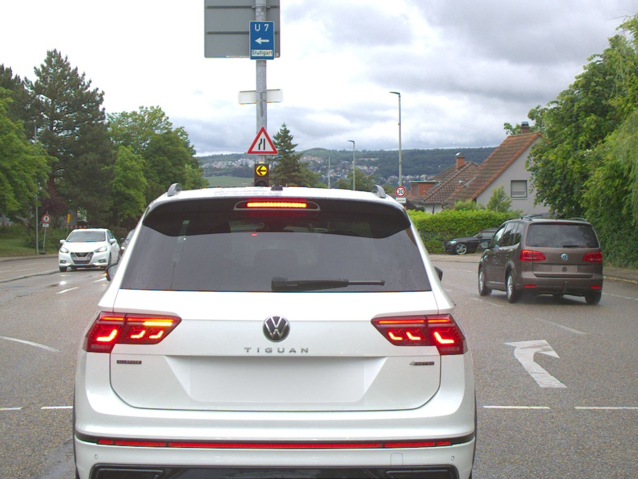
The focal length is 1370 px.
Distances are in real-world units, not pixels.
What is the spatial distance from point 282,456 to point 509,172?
2971 inches

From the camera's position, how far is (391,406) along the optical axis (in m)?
5.64

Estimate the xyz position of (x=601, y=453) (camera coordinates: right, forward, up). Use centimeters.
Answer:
(189, 918, -142)

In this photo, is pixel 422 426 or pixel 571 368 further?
pixel 571 368

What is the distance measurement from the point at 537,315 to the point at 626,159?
63.6ft

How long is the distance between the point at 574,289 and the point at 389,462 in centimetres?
1945

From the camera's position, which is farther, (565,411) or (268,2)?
(268,2)

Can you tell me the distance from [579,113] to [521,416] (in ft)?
128

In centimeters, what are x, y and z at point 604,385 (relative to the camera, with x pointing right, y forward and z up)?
(268, 1287, -136)

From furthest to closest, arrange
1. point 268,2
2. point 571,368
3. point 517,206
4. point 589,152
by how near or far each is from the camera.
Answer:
1. point 517,206
2. point 589,152
3. point 268,2
4. point 571,368

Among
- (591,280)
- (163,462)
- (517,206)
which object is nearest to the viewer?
(163,462)

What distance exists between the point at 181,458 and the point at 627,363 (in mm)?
10099

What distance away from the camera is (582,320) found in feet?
70.3

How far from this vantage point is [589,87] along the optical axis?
160 ft

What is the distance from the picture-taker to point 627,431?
33.0 feet

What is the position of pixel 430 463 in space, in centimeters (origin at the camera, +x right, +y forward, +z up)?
(46, 559, -91)

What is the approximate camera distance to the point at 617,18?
134 feet

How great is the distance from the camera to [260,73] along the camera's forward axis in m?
35.6

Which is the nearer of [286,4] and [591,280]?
[591,280]

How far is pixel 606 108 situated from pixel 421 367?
43.7 metres

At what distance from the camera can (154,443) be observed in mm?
5555

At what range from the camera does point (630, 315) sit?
73.4 feet

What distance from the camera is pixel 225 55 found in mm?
35878
